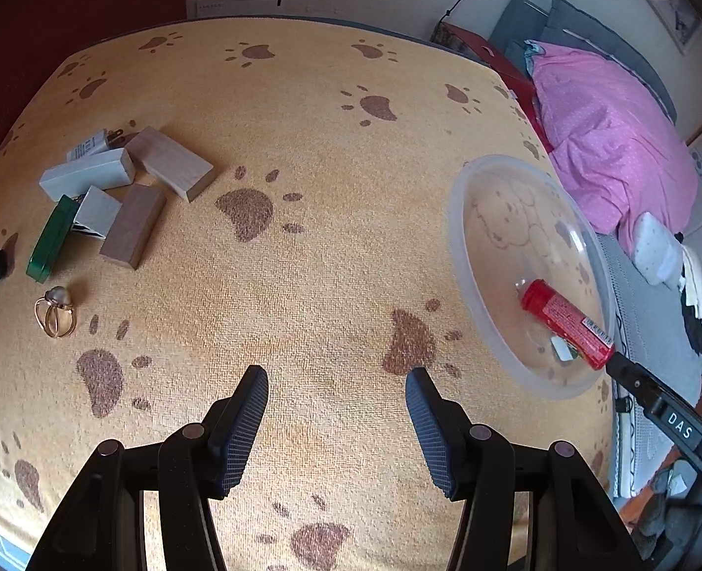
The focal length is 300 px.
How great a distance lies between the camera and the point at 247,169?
0.214 m

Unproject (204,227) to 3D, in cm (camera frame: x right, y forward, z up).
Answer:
(-10.1, 19.2, 4.1)

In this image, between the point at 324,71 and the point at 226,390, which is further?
the point at 324,71

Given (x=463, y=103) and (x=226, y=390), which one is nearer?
(x=226, y=390)

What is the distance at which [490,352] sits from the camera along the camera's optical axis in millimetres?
215

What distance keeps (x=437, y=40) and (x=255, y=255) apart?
1558 mm

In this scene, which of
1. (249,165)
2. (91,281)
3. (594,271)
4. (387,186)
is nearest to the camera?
(91,281)

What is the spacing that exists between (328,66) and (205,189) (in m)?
0.218

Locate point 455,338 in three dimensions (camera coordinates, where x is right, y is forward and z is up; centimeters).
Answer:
(7.6, 21.1, -3.8)

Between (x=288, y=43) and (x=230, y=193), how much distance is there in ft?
0.836

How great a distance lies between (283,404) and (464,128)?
33.4cm

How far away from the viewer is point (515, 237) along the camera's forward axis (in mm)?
262

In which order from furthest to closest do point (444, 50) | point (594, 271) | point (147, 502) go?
point (444, 50)
point (594, 271)
point (147, 502)

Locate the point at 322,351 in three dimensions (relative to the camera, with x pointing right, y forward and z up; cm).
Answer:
(-1.7, 18.5, -4.1)

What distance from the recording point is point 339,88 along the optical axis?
10.77 inches

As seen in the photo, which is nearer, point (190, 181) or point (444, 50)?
point (190, 181)

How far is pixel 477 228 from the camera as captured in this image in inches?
9.90

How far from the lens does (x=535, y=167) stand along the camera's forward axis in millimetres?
267

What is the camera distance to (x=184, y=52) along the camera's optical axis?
254mm

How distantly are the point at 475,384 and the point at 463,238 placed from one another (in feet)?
0.347

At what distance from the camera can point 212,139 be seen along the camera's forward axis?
0.713ft

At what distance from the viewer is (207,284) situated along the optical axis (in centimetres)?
18.1

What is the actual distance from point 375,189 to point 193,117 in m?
0.181
